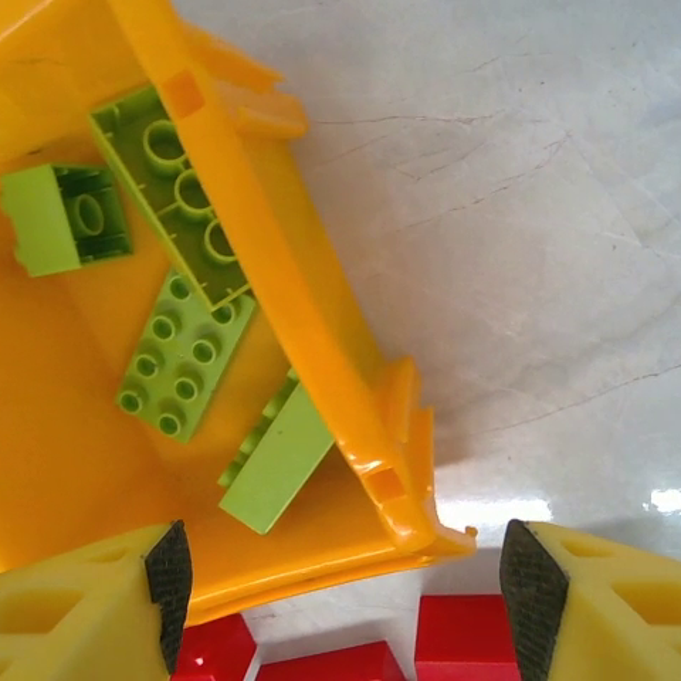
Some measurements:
### In the camera image, is it false that the lime green brick at (189, 341) isn't on the lime green lego at (65, 213)'s right?
Yes.

### Suppose the lime green brick at (189, 341) gets packed so it sits right over the lime green lego at (65, 213). In the photo, does the lime green brick at (189, 341) move left or right?
Left.

### If the items were listed from top to bottom as they appear in the image, would the lime green lego at (65, 213) come before the lime green brick at (189, 341)?
Yes.

### If you spun the picture half a turn, which of the lime green brick at (189, 341) or the lime green lego at (65, 213) would sit lower in the frame?
The lime green lego.

